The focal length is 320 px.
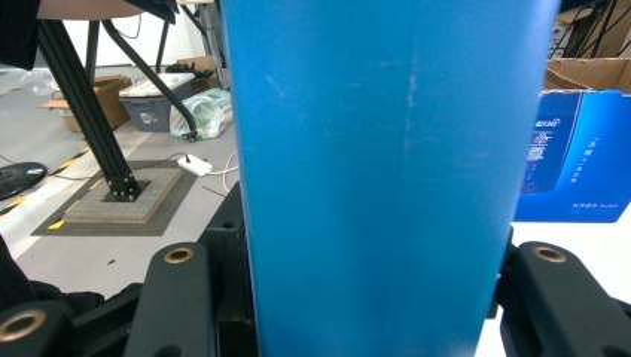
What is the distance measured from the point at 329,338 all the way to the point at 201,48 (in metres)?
3.70

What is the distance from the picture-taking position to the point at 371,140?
2.03 inches

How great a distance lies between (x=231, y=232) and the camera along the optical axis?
7.7 cm

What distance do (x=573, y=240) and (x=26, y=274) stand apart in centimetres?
174.2

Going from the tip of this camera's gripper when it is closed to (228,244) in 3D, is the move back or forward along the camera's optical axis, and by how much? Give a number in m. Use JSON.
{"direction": "back", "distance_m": 0.035}

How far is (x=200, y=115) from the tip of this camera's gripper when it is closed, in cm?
227.3

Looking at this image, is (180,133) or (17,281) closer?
(17,281)

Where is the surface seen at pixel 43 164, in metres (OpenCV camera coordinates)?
(-1.736, -0.087, 2.054)

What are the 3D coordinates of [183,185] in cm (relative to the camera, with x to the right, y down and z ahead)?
(-70.2, 3.8, 172.7)

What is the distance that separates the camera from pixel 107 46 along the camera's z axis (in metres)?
3.09

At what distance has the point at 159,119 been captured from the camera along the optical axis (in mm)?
2265

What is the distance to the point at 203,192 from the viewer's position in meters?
1.67

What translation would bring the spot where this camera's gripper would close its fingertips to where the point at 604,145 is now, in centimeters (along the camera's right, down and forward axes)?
(27.9, -3.9, 20.6)

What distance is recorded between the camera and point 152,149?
6.868 ft

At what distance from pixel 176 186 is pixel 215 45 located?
1507 millimetres

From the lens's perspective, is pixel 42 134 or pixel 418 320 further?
pixel 42 134

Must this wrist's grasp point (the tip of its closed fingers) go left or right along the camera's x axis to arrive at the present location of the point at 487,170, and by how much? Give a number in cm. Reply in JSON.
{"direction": "right", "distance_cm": 2.0}

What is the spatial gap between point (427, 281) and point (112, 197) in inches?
74.74

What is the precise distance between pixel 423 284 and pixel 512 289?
0.085 feet

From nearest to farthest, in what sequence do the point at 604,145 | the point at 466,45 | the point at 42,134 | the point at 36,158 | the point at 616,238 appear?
1. the point at 466,45
2. the point at 604,145
3. the point at 616,238
4. the point at 36,158
5. the point at 42,134

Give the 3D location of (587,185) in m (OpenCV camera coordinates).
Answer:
(0.295, 0.008, 0.348)

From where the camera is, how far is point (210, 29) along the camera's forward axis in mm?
2578

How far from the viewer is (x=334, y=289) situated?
6.4cm

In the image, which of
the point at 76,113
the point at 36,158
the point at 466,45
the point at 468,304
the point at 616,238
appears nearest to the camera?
the point at 466,45

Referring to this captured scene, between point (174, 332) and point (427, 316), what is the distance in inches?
1.92

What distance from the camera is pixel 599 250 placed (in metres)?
0.35
